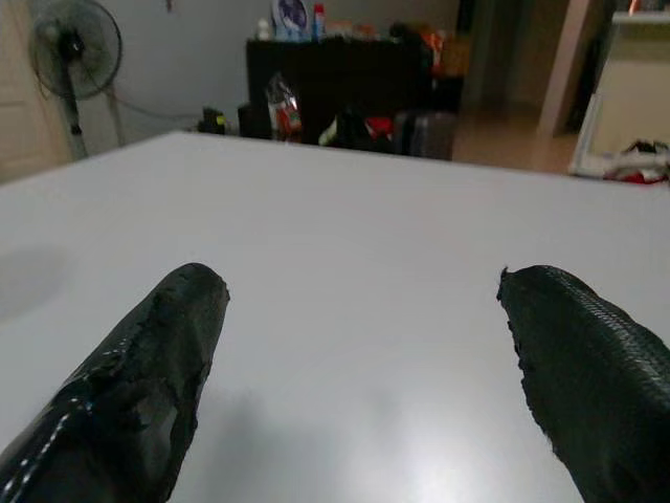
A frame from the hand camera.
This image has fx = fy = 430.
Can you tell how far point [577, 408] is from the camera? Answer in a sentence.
From where the picture was taken, point [577, 408] is about 7.3 cm away.
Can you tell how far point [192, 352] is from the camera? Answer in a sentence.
From where the picture was taken, point [192, 352] is about 8.0 cm away.
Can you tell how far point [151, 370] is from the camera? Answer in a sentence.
From where the picture was taken, point [151, 370] is about 6.6 cm away.
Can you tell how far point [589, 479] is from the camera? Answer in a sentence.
From where the picture was taken, point [589, 479] is about 7.1 cm away.
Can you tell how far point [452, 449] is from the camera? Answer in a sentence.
From where the picture was taken, point [452, 449] is about 22.7 cm away.
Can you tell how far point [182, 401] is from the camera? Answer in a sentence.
From where the picture was taken, point [182, 401] is about 7.4 cm away.
